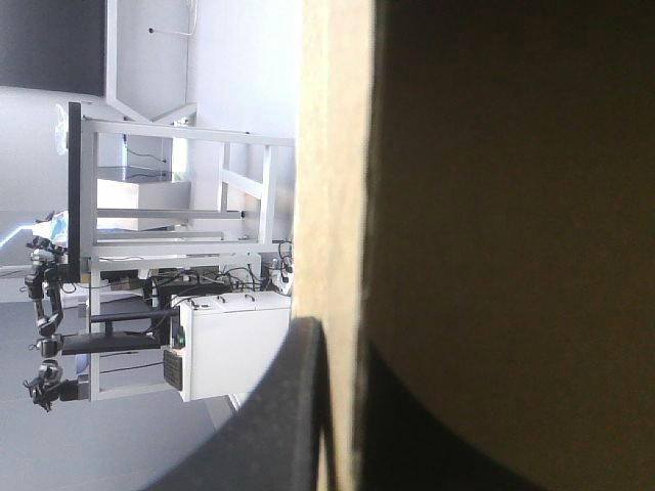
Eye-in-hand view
The point at x=147, y=365 or the point at x=146, y=90: which one is nearer the camera?
point at x=147, y=365
Please determine how far apart the point at x=146, y=90 and the point at x=160, y=436 are. [meters] Digits only.
2.26
Using depth, how far is the point at x=222, y=235 from the point at x=107, y=442? [meters] Digits only.
1.29
